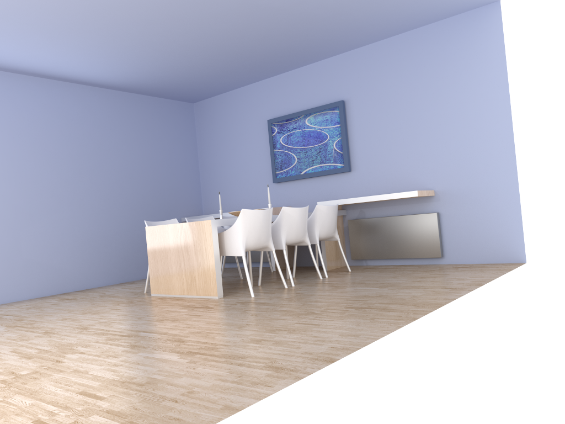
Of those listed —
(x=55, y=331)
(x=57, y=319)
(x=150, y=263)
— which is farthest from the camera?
(x=150, y=263)

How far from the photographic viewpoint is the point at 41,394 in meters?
2.11

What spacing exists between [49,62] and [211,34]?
1962 millimetres

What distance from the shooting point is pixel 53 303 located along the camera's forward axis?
16.9 feet

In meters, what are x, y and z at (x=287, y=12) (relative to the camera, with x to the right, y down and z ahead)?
(0.05, -1.97, 4.85)

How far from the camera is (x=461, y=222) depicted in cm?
536

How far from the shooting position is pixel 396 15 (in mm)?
5163

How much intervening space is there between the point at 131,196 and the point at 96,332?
151 inches

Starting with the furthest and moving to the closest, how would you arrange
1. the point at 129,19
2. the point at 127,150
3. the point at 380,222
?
the point at 127,150 > the point at 380,222 > the point at 129,19

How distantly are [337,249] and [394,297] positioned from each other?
250 cm

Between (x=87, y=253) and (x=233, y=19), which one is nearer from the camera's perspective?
(x=233, y=19)

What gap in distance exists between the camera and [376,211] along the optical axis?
6003 mm

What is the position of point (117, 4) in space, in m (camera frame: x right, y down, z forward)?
(-1.46, -1.84, 4.34)

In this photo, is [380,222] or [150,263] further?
[380,222]

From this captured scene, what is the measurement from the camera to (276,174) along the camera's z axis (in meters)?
6.88

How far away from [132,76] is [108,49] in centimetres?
98

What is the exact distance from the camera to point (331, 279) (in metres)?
5.10

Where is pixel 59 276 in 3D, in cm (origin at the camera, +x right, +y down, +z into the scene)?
(-277, 80, 607)

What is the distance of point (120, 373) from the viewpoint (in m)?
2.32

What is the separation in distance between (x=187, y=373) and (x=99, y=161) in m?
5.05

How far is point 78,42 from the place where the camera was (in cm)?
510

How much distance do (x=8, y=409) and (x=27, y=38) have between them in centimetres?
413

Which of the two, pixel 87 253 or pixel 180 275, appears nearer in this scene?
pixel 180 275
